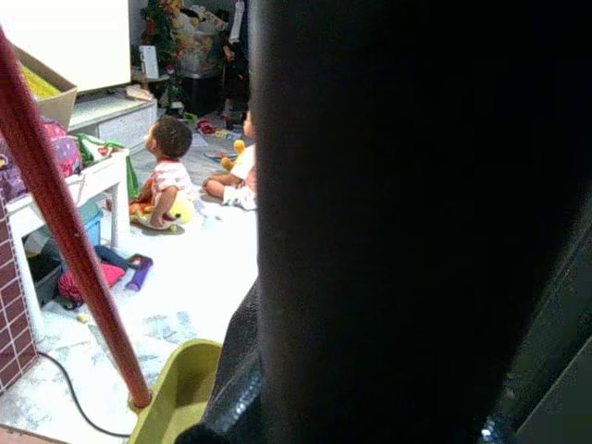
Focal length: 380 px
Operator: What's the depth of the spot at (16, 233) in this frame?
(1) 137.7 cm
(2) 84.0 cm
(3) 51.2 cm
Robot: 2
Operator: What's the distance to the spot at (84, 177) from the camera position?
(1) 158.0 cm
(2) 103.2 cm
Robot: 2
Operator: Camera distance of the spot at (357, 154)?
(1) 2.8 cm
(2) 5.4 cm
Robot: 2
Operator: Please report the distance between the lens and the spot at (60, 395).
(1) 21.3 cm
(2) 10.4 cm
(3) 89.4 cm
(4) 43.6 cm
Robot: 3
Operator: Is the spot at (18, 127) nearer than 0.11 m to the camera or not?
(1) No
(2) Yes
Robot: 1
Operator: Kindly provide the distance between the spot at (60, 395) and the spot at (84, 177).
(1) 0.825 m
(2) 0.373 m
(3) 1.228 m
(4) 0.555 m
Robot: 4
